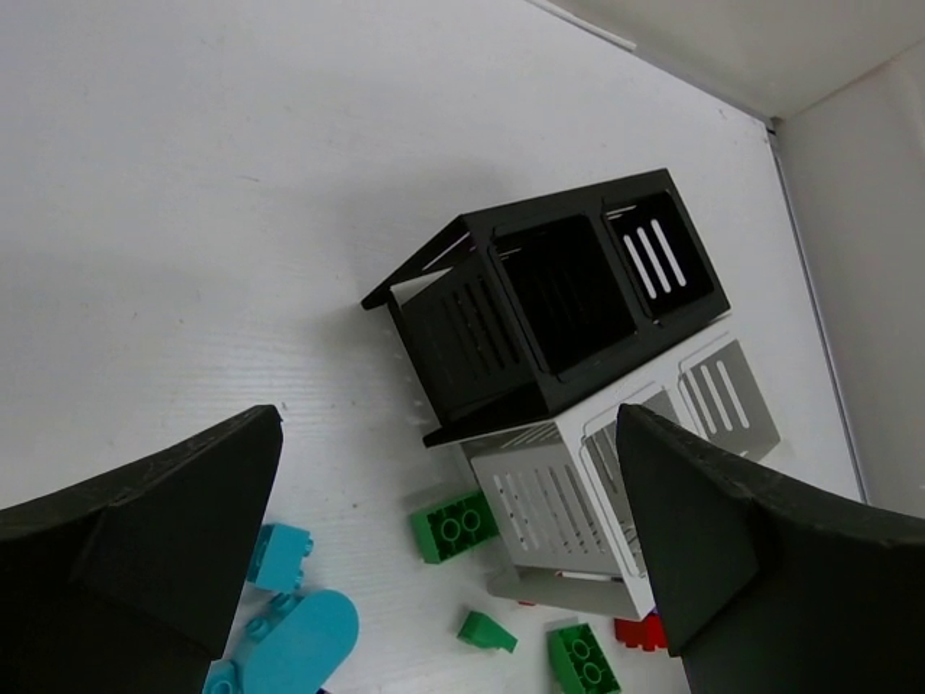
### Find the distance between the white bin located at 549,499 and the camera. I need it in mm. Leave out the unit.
314

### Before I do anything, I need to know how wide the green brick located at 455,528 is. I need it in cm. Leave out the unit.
3.3

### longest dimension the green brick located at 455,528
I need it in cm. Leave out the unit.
5.1

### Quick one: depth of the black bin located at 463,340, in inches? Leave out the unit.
12.8

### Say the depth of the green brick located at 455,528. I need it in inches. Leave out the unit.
13.9

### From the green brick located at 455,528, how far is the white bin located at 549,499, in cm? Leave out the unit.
7.1

